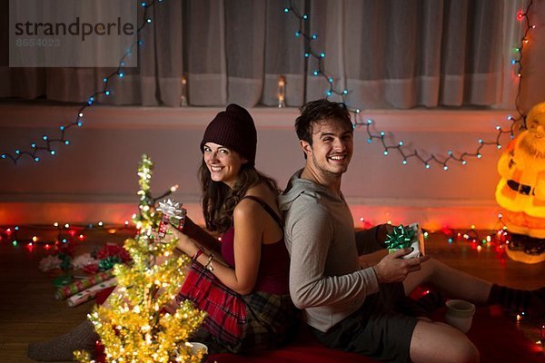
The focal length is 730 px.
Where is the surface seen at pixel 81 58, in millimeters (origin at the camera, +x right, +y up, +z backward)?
(-1028, 662, -3943)

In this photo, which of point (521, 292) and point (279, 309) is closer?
point (279, 309)

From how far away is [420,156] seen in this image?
4.11 m

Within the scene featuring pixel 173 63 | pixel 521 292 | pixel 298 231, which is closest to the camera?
pixel 298 231

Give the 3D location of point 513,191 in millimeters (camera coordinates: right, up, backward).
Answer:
(1202, -52, -3654)

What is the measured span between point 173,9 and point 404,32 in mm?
1237

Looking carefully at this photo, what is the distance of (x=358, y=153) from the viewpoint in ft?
13.5

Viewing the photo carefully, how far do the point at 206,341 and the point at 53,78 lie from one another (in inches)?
82.3

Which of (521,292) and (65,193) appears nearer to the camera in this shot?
(521,292)

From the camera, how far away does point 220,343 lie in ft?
8.12

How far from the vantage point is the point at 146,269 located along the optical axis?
1.80m

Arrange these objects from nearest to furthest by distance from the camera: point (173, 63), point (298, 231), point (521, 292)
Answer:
point (298, 231) < point (521, 292) < point (173, 63)

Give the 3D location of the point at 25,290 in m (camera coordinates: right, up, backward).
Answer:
(-1.09, -0.48, -3.24)

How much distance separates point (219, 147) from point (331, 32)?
1.71 m

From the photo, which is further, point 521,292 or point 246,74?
point 246,74

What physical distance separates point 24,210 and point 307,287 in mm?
2461

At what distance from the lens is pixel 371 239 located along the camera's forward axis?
2.67 m

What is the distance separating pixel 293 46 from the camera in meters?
3.97

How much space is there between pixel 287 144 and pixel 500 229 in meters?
1.28

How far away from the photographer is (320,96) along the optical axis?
4.02m

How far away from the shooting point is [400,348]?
2361 mm

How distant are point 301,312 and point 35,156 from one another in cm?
219

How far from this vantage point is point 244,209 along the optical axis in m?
2.33
